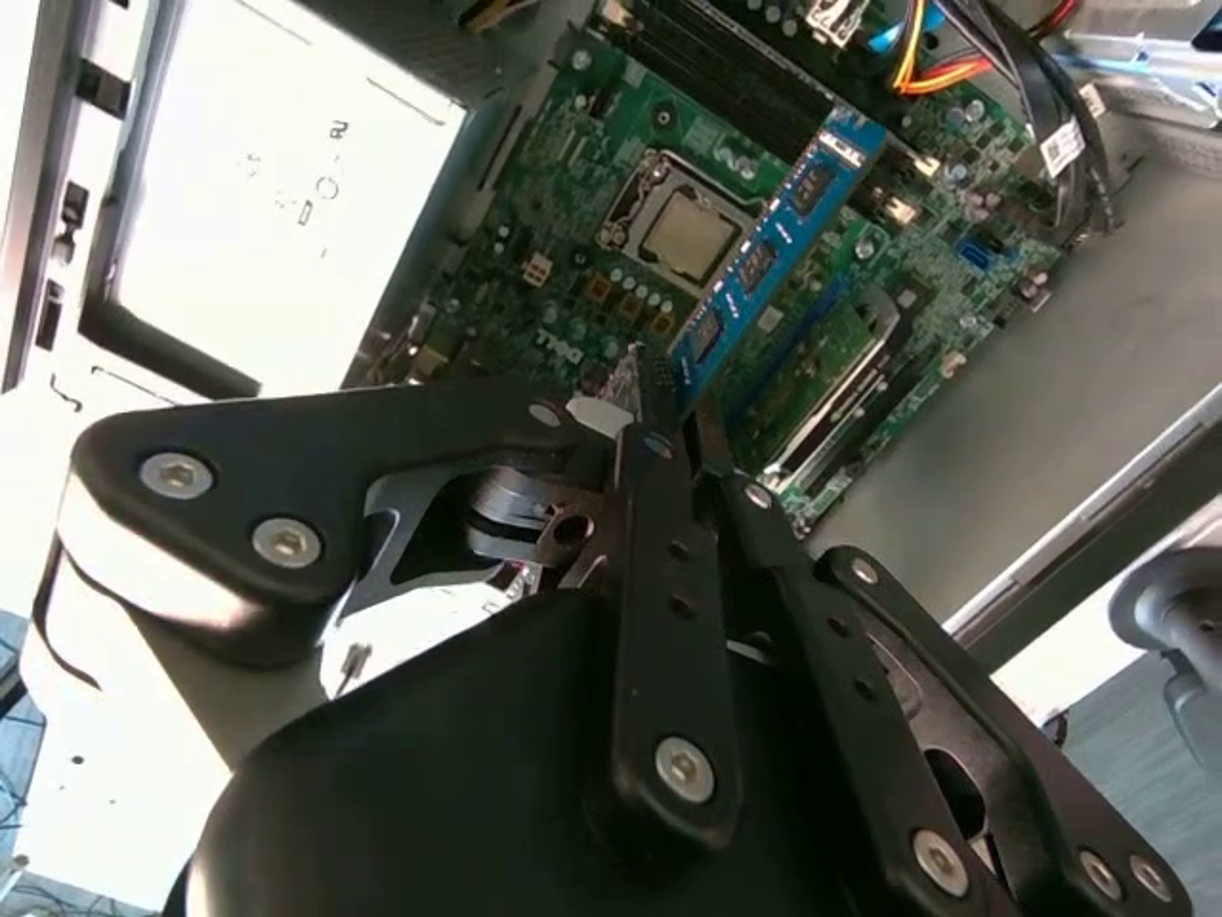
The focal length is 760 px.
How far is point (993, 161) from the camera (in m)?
0.34
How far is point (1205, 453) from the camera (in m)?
0.24
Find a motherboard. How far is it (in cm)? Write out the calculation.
Pixel: (638, 182)
Edge pixels: (501, 170), (980, 339)
Apparent size = sqrt((980 - 501)^2 + (339 - 170)^2) = 508 px
Real size ≈ 25.1 cm
Depth = focal length * real size / apparent size = 760 * 25.1 / 508 = 37.6 cm
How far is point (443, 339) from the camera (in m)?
0.40
